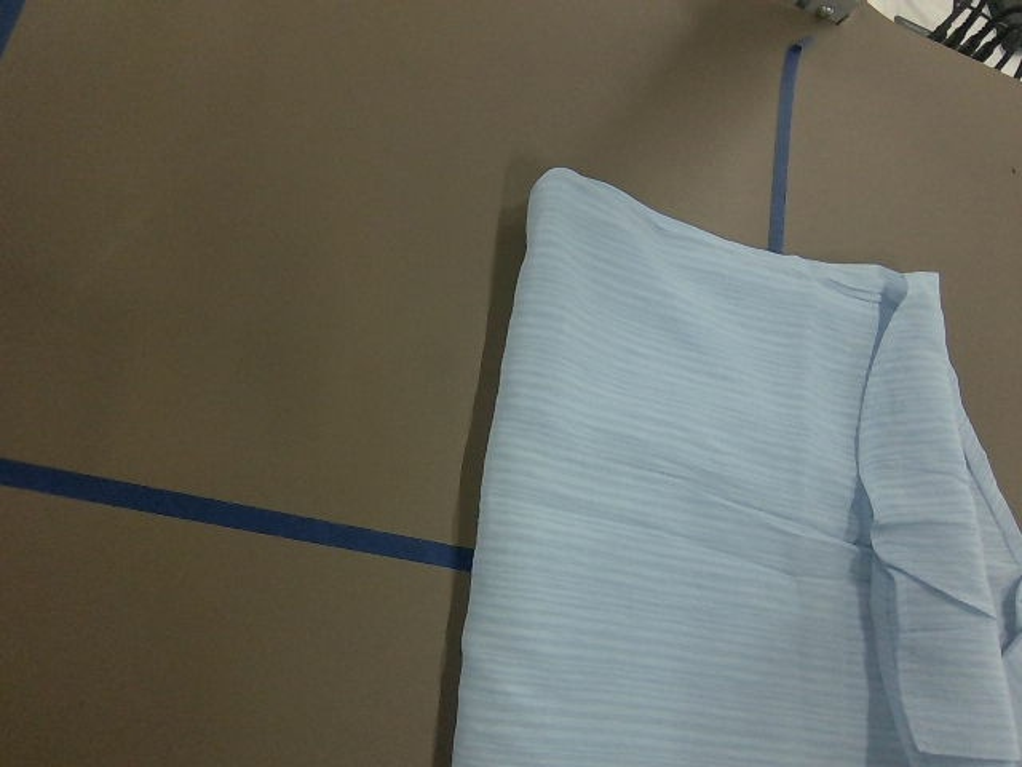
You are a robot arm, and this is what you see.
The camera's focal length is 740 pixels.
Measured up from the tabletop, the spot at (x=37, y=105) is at 0.0 centimetres.
